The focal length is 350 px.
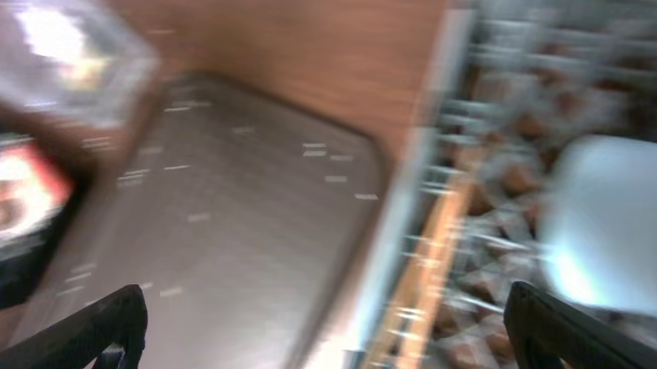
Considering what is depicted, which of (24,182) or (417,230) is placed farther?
(24,182)

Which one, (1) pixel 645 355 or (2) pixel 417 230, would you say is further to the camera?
(2) pixel 417 230

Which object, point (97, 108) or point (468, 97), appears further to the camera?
point (97, 108)

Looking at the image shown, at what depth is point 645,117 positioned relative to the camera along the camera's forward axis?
0.944 feet

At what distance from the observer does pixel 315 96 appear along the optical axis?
15.03 inches

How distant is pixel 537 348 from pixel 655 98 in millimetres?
322

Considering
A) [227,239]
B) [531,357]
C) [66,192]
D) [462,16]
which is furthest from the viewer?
[66,192]

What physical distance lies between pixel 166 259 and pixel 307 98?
234mm

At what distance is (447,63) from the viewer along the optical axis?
25.3 centimetres

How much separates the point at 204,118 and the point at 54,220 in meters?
0.23

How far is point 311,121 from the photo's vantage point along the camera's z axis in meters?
0.37

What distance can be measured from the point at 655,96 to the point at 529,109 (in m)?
0.09

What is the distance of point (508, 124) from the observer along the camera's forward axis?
318 mm

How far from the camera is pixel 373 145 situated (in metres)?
0.35

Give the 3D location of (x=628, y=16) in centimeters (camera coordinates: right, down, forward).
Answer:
(24.3, -13.6, 28.0)

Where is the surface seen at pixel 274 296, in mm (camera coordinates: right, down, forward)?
(-53, 111, 344)

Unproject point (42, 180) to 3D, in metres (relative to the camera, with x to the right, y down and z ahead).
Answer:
(-0.351, -0.005, 0.424)

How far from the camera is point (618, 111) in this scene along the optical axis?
0.29m

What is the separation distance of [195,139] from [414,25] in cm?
27.4

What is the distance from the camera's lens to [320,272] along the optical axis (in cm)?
33.8

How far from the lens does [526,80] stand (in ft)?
1.05

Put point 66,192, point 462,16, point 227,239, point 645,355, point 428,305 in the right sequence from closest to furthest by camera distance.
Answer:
point 645,355 < point 462,16 < point 428,305 < point 227,239 < point 66,192

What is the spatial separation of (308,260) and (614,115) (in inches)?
11.82
